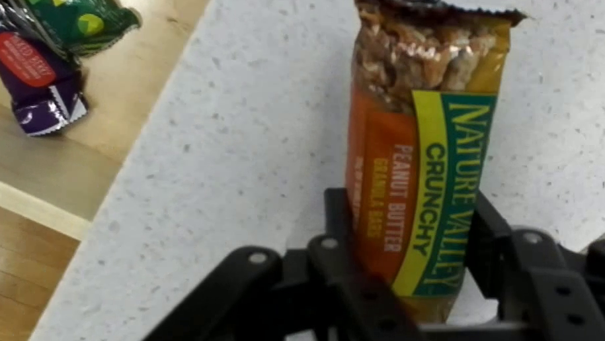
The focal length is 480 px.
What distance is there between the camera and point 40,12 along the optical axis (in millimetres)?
279

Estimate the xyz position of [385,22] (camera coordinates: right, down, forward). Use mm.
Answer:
(20, -36, 117)

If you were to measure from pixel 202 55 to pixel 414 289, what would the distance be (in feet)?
0.352

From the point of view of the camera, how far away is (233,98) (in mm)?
180

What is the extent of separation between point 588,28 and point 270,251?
15.7 cm

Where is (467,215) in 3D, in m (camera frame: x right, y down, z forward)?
(0.047, 0.013, 0.138)

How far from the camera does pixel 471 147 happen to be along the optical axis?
12.8 centimetres

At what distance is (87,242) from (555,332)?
0.168m

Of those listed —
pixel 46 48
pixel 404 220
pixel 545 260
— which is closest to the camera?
pixel 545 260

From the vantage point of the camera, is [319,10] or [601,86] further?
[601,86]

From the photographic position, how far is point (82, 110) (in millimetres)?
312

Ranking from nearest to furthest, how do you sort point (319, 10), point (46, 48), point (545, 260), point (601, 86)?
1. point (545, 260)
2. point (319, 10)
3. point (601, 86)
4. point (46, 48)

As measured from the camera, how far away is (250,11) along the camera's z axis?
0.559ft

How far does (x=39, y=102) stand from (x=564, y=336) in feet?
1.017

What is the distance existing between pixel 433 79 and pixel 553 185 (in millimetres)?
124

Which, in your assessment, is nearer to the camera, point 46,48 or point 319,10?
point 319,10

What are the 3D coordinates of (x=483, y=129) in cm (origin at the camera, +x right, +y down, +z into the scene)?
(4.8, -1.1, 12.6)

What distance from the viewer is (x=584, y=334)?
0.081 metres

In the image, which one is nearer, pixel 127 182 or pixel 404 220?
pixel 404 220

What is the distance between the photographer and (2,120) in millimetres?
299

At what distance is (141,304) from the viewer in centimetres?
20.3

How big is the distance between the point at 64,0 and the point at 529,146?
25.8 cm

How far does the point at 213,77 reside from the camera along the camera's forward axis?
17.6cm
